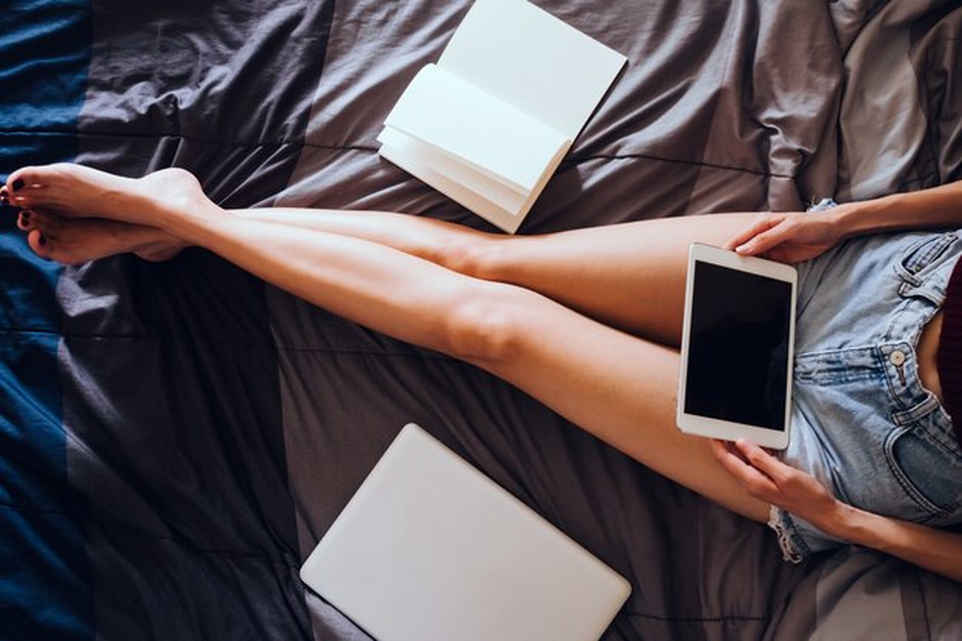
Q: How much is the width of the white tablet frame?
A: 0.4 ft
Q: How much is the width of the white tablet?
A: 0.4 ft
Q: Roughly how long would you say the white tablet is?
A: 0.6 ft
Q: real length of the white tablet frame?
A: 0.6 ft
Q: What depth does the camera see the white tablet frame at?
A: 4.1 ft
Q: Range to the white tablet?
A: 4.1 ft
